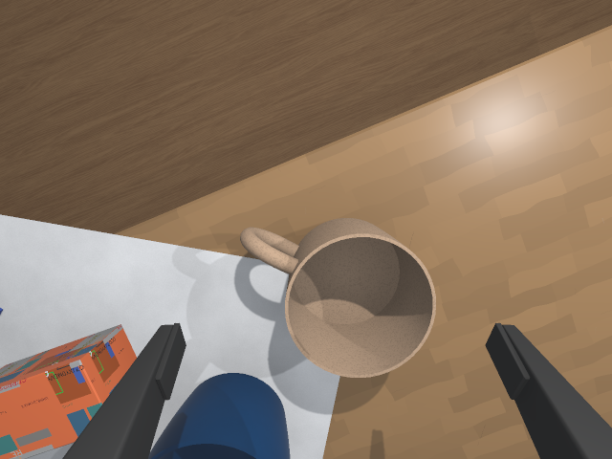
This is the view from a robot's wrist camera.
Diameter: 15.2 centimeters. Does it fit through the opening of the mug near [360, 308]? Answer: no
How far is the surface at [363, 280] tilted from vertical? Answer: 90 deg
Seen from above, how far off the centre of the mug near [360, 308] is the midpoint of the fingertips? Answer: 2.5 centimeters
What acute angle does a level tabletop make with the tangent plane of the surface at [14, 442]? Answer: 0 deg
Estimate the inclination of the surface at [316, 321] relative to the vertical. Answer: 2 deg
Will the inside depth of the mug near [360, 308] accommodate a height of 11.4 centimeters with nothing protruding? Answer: no
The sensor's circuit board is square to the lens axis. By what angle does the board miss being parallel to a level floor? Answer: 9 deg
